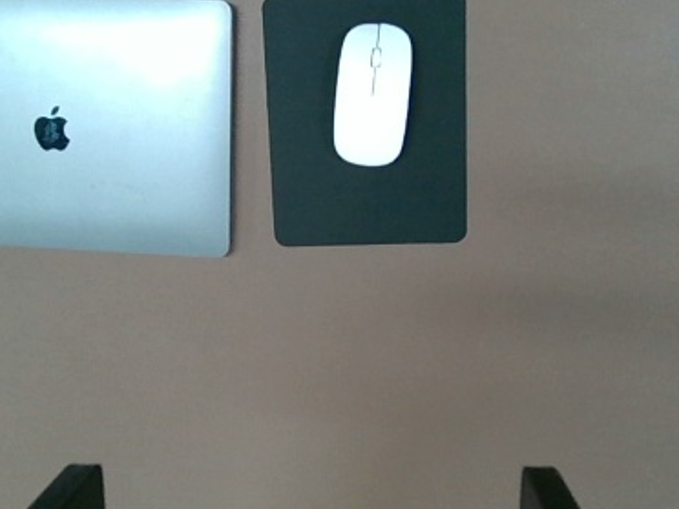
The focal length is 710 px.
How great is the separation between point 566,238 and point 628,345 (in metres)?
0.11

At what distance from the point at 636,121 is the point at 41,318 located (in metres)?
0.55

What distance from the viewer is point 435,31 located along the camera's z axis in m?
0.57

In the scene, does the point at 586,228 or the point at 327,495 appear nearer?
the point at 586,228

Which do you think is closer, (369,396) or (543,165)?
(543,165)

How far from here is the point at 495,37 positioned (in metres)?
0.57

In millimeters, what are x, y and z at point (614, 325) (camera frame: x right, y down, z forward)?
(241, 62, 615)

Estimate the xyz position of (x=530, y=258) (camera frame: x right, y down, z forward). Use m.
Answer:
(0.165, 0.003, 0.606)

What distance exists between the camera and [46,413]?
0.67m

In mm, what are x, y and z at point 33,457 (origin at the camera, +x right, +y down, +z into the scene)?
(-288, 191, 676)

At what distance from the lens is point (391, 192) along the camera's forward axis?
599 mm

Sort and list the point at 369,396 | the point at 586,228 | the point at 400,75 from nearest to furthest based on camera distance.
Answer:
the point at 400,75, the point at 586,228, the point at 369,396

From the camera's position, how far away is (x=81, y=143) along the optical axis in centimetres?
59.7

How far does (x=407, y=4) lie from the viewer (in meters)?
0.56

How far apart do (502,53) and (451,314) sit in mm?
225

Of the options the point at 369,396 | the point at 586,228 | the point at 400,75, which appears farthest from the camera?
the point at 369,396

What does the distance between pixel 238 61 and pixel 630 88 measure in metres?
0.32

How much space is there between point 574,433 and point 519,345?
9.9 centimetres

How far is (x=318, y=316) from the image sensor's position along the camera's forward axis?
2.062 ft

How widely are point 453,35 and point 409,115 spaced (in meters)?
0.07

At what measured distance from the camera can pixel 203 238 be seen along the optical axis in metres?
0.61

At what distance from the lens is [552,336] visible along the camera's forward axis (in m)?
0.62

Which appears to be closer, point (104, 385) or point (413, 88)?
point (413, 88)
